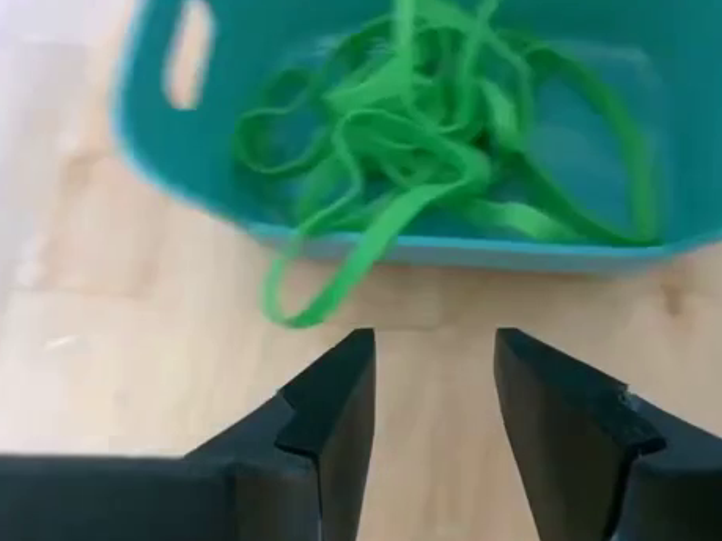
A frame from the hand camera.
Q: Quick one: depth of the surface at (55, 175)?
(A) 18.6 centimetres
(B) 42.3 centimetres
(C) 12.3 centimetres
(D) 28.0 centimetres
A: (A)
Q: is the surface at (117, 165) closer than 9 centimetres to the camera
(A) Yes
(B) No
A: (B)
Q: If you measured straight from the surface at (55, 175) to the surface at (69, 18) with a ruler, what would you get?
(A) 7.2 centimetres
(B) 24.9 centimetres
(C) 46.4 centimetres
(D) 13.4 centimetres
A: (A)
Q: Can you measure the surface at (305, 125) to the surface at (633, 244)?
(A) 5.0 centimetres
(B) 10.9 centimetres
A: (B)
Q: Which one is closer up, the surface at (335, 19) or the surface at (633, 244)?
(A) the surface at (335, 19)
(B) the surface at (633, 244)
A: (B)
Q: So how far away from us is the surface at (305, 125) in this picture?
(A) 11.0 centimetres
(B) 26.7 centimetres
(C) 17.1 centimetres
(D) 41.7 centimetres
A: (C)
Q: From the camera, how far is the surface at (69, 18)?
(A) 10.9 centimetres
(B) 20.9 centimetres
A: (B)
